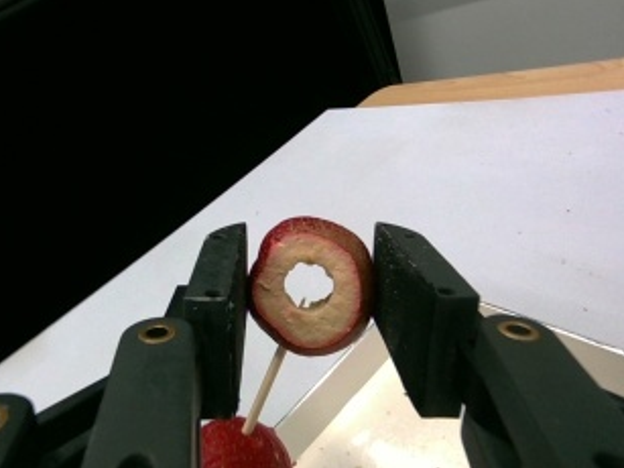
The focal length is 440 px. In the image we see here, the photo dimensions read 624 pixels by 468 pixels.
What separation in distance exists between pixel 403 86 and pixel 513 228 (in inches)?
14.04

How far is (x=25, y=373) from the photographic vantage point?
0.392m

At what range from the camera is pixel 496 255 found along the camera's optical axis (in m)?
0.260

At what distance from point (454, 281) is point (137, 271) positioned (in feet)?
1.441

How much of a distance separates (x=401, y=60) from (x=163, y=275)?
1.464m

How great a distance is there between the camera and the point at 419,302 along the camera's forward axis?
78 millimetres

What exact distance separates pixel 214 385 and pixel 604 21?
1519 mm

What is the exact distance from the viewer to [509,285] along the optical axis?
23.9 cm

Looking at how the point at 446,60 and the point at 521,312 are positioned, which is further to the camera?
the point at 446,60

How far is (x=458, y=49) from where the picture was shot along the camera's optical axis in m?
1.501

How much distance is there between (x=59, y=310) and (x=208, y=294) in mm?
1260

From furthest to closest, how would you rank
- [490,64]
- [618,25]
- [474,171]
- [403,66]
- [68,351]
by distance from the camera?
1. [403,66]
2. [490,64]
3. [618,25]
4. [68,351]
5. [474,171]

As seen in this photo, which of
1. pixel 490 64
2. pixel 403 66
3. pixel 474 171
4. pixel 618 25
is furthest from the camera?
pixel 403 66

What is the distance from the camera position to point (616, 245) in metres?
0.231

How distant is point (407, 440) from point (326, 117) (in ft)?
1.503

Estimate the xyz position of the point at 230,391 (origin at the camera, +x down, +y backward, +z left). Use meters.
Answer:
(0.027, -0.075, 0.014)

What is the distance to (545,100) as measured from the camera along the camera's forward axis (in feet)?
1.216

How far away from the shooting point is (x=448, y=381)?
0.077 meters

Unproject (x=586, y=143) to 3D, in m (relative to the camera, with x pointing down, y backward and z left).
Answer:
(-0.060, -0.305, -0.179)

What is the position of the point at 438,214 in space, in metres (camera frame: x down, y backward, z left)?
(-0.013, -0.313, -0.086)

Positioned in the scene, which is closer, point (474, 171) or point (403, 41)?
point (474, 171)

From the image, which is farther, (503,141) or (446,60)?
(446,60)

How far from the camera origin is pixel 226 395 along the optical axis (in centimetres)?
7.5
